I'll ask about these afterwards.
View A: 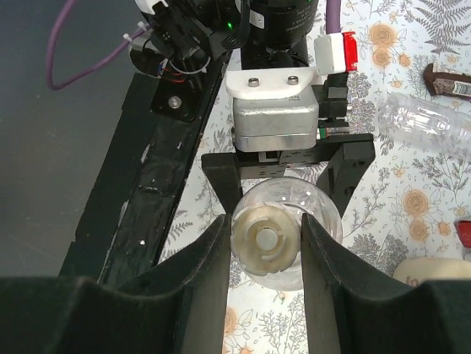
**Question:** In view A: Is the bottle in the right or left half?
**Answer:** right

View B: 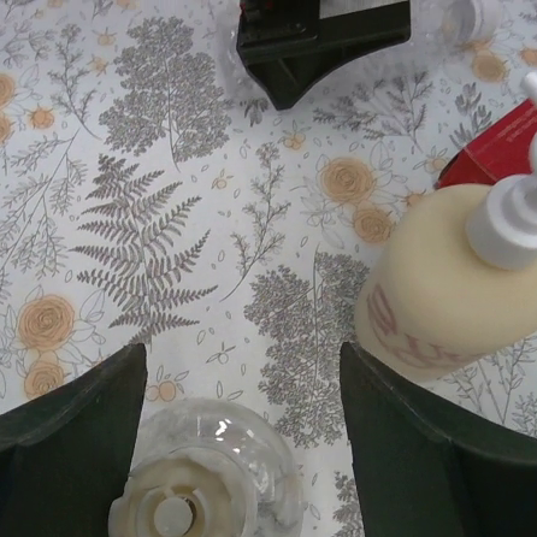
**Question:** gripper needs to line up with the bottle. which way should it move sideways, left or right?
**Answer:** right

